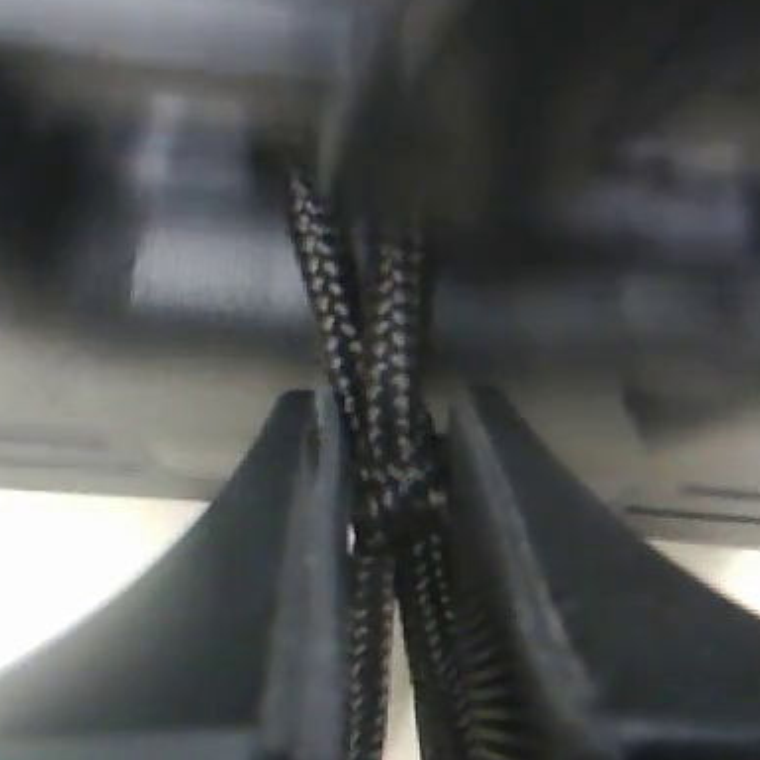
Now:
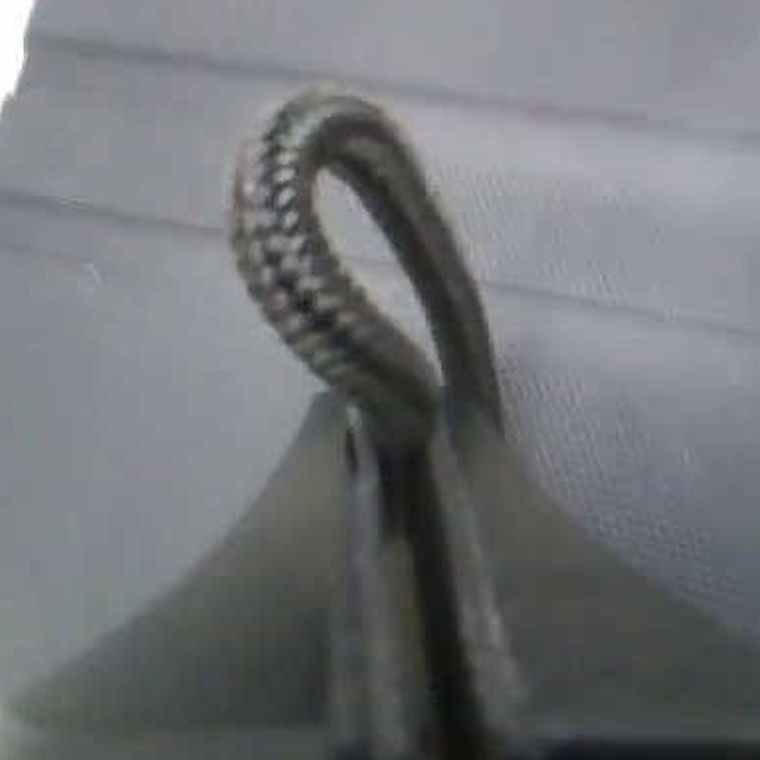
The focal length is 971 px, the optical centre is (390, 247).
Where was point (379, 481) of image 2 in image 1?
on the gripper
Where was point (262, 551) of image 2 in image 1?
on the gripper
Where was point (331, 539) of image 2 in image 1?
on the gripper
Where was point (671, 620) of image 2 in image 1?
on the gripper
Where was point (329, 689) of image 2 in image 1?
on the gripper
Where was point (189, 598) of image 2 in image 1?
on the gripper
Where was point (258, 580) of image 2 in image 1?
on the gripper
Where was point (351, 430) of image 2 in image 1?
on the gripper
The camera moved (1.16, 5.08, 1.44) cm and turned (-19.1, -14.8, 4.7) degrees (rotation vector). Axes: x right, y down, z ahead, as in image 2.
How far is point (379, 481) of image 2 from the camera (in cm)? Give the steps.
Same point in image 1: it moves with the camera, so can't triangulate
Depth ~ 9.2 cm
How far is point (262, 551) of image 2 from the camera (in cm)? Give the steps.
Same point in image 1: it moves with the camera, so can't triangulate
Depth ~ 7.9 cm
